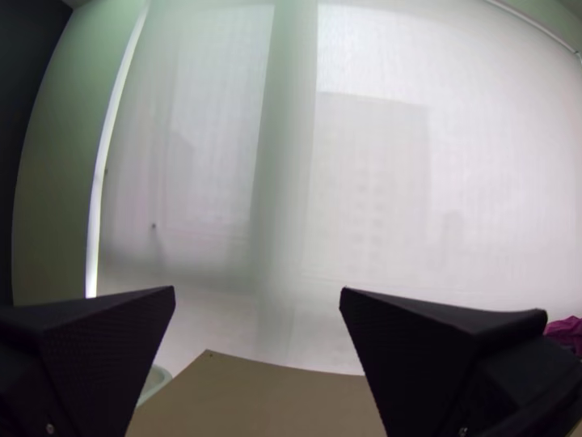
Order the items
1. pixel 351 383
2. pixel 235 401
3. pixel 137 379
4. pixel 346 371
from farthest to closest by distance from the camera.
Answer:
pixel 346 371, pixel 351 383, pixel 235 401, pixel 137 379

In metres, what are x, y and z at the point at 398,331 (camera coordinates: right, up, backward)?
(0.032, -0.032, -0.072)

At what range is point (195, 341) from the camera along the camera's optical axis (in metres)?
0.645

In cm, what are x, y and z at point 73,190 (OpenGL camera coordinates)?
(-68.3, 9.4, -68.7)

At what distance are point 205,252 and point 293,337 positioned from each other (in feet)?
0.977

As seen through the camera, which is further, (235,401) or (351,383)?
(351,383)

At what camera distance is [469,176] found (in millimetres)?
611

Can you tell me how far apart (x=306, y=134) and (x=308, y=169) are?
8.6 centimetres

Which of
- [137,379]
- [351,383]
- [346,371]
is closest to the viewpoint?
[137,379]

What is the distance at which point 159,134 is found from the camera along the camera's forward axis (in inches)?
26.64

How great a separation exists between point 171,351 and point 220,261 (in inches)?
11.74

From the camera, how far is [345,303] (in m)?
0.105

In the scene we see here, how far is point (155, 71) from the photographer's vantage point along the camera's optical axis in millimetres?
687

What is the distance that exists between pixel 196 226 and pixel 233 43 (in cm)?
52.7

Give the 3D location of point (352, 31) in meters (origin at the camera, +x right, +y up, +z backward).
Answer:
(0.187, 0.517, -0.642)

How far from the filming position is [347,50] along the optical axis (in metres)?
0.643

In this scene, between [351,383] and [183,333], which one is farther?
[183,333]

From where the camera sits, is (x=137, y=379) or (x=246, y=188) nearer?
(x=137, y=379)

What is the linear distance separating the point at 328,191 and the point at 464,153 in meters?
0.385

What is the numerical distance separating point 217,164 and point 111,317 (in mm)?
635

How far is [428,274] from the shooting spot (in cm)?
61.2

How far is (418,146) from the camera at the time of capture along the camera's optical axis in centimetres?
62.5

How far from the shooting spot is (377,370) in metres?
0.080
